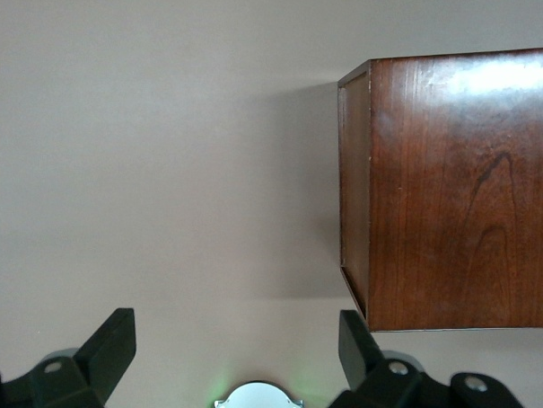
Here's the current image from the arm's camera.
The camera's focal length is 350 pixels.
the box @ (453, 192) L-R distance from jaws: 10 inches to the right.
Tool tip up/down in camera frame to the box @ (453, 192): Up.
